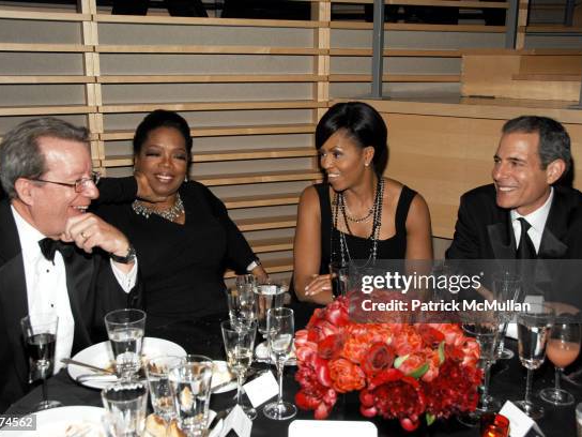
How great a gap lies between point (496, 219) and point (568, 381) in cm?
100

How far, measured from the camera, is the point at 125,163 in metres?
3.64

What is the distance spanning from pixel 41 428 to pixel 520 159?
1.98 metres

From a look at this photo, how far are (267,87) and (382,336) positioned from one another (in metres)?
3.24

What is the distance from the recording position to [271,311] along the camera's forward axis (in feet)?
4.87

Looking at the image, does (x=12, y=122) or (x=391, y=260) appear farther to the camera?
(x=12, y=122)

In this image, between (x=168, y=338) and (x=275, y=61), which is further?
(x=275, y=61)

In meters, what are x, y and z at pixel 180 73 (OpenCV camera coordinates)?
(-0.74, -0.97, 3.85)

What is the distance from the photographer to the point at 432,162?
3.47 meters

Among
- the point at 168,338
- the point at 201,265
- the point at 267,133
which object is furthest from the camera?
the point at 267,133

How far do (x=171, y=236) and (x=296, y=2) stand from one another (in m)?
2.48

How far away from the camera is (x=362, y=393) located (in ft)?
3.94

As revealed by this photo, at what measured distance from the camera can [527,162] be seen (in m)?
2.36

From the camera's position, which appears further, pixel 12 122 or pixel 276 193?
pixel 276 193

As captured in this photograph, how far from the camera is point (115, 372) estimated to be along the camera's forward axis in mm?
1572

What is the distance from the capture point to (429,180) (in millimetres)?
3521

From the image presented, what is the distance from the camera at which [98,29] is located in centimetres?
358

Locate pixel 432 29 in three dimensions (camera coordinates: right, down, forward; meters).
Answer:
(1.09, -1.45, 4.43)

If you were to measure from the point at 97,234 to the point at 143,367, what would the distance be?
0.61m

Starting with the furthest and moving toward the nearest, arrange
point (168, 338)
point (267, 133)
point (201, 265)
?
point (267, 133) → point (201, 265) → point (168, 338)

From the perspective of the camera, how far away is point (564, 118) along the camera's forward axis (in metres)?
2.90

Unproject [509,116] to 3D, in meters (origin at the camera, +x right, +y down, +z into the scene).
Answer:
(1.17, -0.55, 3.07)

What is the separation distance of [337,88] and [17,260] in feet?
9.51
